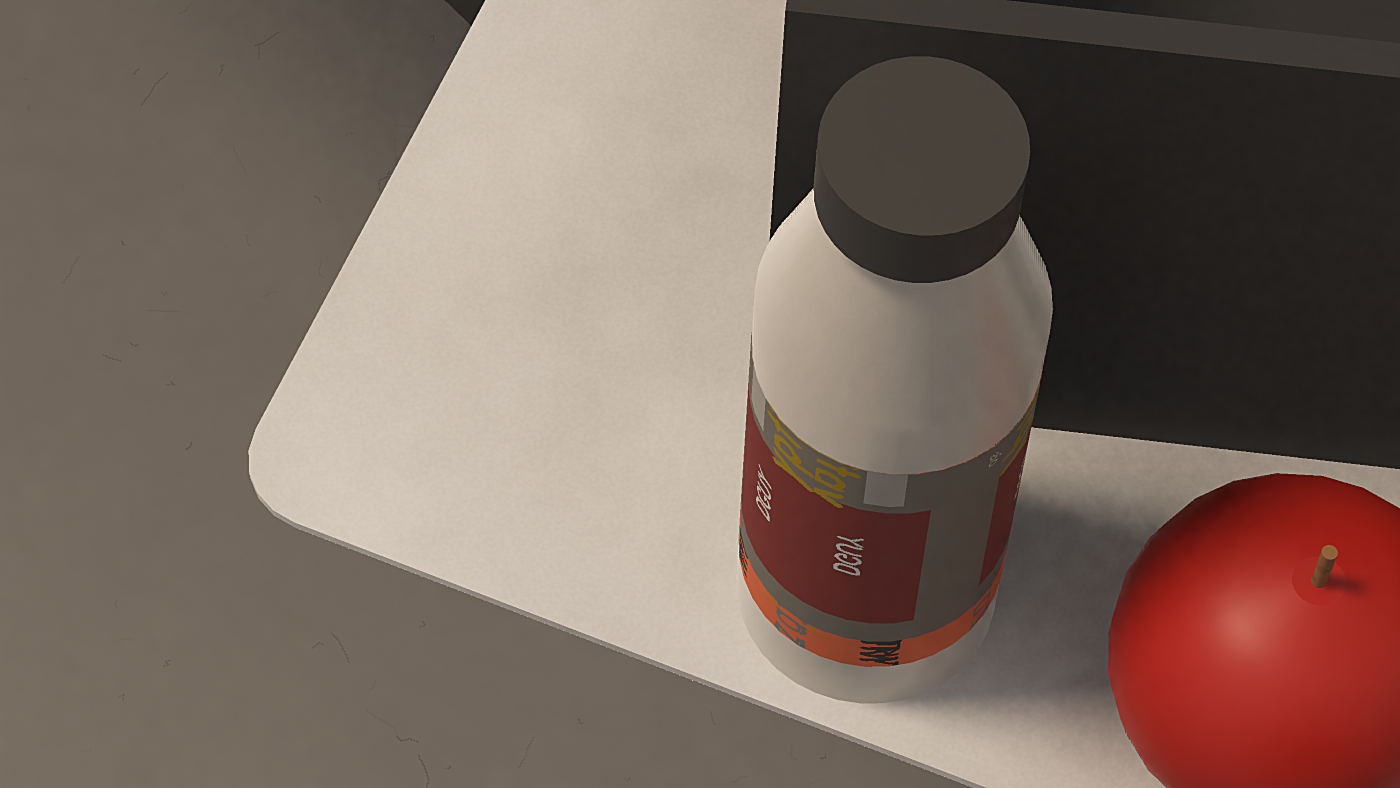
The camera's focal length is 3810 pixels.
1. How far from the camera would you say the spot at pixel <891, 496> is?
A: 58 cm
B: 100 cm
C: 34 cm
A
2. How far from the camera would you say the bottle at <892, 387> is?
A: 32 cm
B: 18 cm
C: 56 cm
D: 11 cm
C
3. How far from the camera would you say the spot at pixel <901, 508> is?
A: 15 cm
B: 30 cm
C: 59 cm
C
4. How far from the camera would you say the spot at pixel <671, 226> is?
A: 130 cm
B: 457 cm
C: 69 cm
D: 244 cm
C
